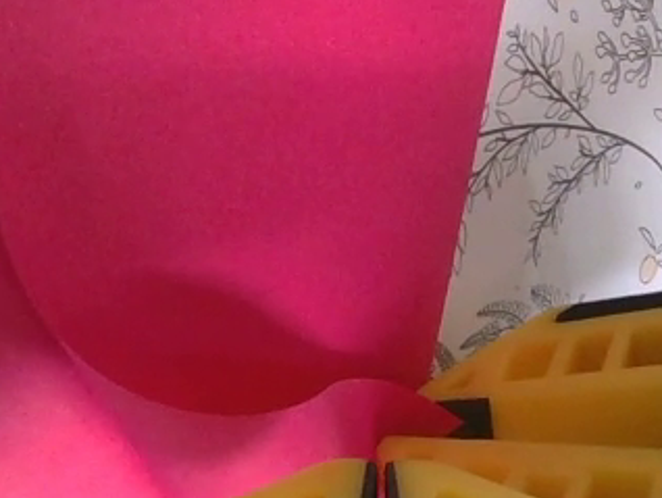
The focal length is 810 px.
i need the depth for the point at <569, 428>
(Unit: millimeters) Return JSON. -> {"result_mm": 142}
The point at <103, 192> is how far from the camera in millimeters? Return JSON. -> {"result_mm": 114}
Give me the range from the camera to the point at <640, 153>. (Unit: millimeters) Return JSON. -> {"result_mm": 203}
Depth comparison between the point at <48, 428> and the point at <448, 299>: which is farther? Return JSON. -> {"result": "point at <448, 299>"}
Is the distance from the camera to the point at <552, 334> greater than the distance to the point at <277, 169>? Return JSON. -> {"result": true}
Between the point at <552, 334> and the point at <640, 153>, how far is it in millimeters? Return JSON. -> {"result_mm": 73}
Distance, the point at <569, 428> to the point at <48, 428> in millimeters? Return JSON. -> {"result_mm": 85}
